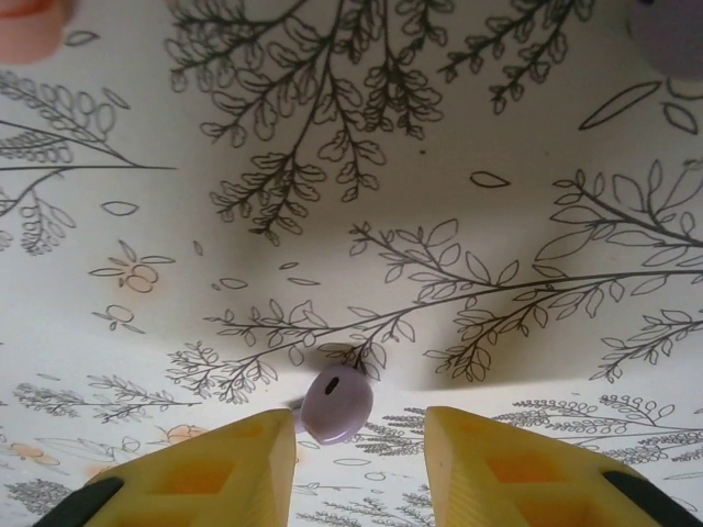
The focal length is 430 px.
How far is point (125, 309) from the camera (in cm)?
9.2
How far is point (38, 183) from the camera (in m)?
0.072
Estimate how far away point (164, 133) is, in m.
0.063
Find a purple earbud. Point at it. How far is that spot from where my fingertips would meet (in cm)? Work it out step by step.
Where the fingertips would meet: pixel (360, 426), depth ≈ 9.3 cm
Purple earbud: pixel (335, 405), depth ≈ 8.8 cm
Forward = object depth − fingertip depth = 8.8 − 9.3 = -0.5 cm
Right of the fingertips ≈ -0.5 cm
Down from the fingertips ≈ -0.6 cm
Straight-line distance = √(forward² + right² + down²) = √((-0.5)² + (-0.5)² + (-0.6)²) = 0.9 cm
